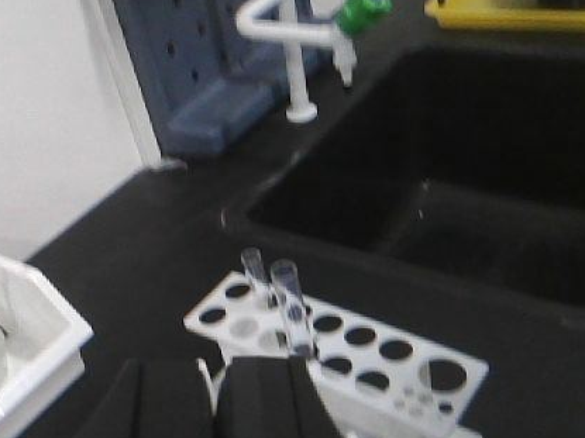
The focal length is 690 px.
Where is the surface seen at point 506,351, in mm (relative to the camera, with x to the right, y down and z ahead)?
(181, 114, 621)

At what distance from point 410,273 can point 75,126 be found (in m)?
0.45

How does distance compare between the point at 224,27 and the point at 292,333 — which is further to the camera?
the point at 224,27

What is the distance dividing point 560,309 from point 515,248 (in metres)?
0.45

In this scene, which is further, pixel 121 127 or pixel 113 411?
pixel 121 127

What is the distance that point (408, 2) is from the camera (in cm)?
128.8

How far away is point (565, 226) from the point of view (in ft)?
3.64

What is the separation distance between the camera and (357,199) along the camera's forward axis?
3.550 ft

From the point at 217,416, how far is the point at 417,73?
1086 millimetres

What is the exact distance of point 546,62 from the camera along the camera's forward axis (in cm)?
102.8

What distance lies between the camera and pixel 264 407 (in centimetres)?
10.3

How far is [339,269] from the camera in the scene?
736 millimetres

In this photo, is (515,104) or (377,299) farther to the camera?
(515,104)

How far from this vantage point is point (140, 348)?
681 mm

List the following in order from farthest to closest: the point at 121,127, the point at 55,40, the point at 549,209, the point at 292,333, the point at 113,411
the point at 549,209
the point at 121,127
the point at 55,40
the point at 292,333
the point at 113,411

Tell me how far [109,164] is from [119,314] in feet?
0.89

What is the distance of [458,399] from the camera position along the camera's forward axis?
469 mm

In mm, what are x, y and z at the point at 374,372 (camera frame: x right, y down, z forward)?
(57, 109, 499)

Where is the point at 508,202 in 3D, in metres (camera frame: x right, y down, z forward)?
(0.340, -0.026, 1.164)

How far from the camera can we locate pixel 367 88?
1057 mm

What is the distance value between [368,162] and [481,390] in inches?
21.51

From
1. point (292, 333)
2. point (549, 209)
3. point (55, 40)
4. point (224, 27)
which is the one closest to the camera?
point (292, 333)

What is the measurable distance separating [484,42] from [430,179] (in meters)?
0.24
